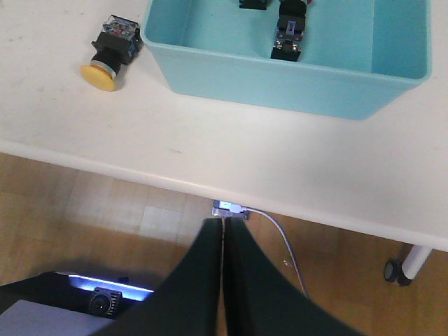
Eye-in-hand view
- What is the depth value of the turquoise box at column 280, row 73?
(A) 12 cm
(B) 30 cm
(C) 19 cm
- B
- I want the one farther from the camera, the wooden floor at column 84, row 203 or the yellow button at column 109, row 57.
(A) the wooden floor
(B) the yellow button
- A
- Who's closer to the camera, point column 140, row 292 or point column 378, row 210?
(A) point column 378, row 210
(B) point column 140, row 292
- A
